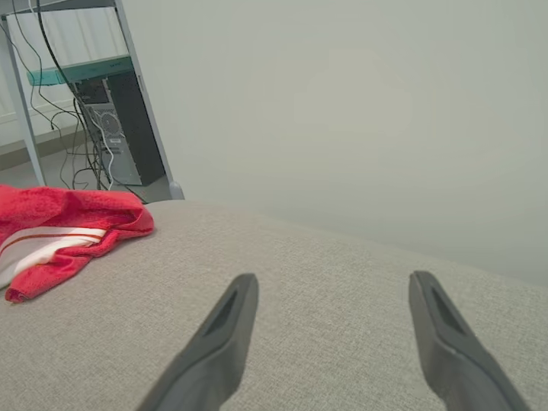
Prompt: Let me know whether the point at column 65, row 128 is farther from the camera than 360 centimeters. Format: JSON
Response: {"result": false}

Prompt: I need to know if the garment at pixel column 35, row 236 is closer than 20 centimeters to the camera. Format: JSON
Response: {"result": false}

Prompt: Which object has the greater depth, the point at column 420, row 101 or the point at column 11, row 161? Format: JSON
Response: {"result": "point at column 11, row 161"}

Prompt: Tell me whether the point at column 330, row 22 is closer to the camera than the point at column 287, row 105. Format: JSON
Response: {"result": true}

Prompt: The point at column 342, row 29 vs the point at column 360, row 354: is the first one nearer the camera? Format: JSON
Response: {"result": false}

